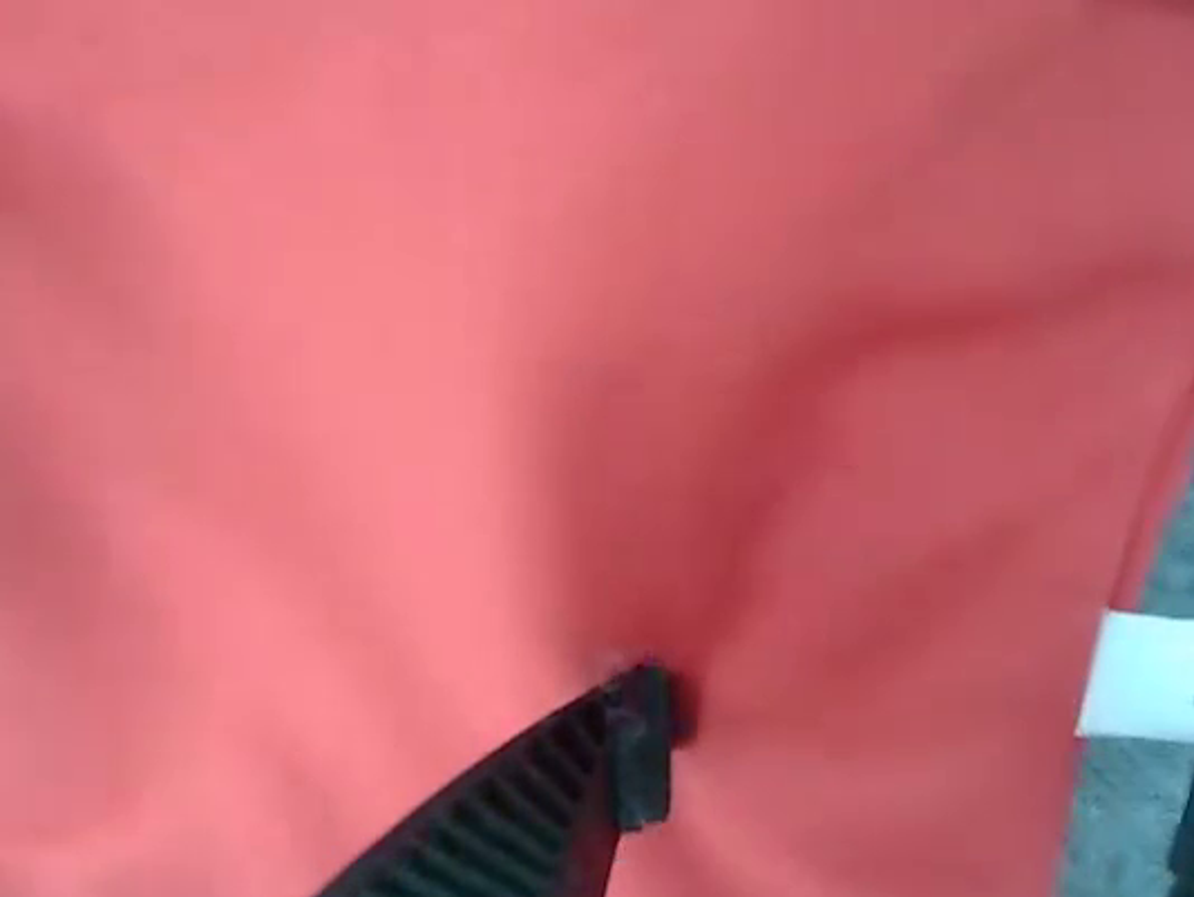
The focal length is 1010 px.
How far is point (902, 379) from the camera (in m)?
0.12
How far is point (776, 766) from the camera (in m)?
0.13
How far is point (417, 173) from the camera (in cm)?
11.7
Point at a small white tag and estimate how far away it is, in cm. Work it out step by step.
Position in the image: (1159, 676)
Edges: (1155, 738), (1165, 618)
Apparent size = √((1165 − 1155)² + (738 − 618)²) = 120 px
Physical size ≈ 1.7 cm
Depth = focal length × physical size ÷ apparent size = 1010 × 1.7 ÷ 120 = 14.3 cm
